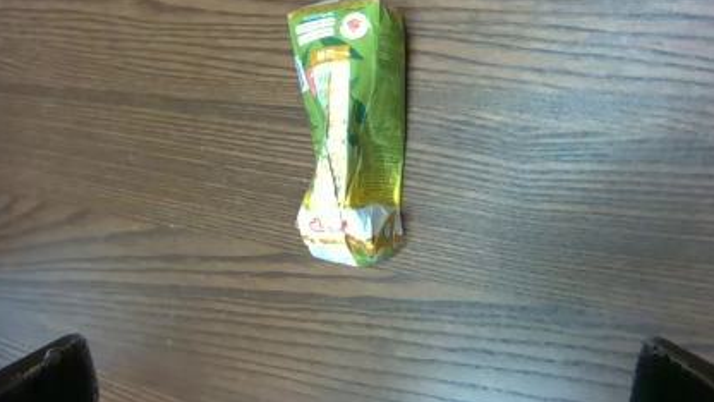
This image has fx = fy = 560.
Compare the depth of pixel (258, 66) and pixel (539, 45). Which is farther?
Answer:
pixel (258, 66)
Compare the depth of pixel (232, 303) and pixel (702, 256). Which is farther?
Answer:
pixel (232, 303)
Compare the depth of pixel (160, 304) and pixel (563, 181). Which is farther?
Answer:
pixel (160, 304)
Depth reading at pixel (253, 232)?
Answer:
about 0.362 m
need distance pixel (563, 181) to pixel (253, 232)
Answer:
about 0.192 m
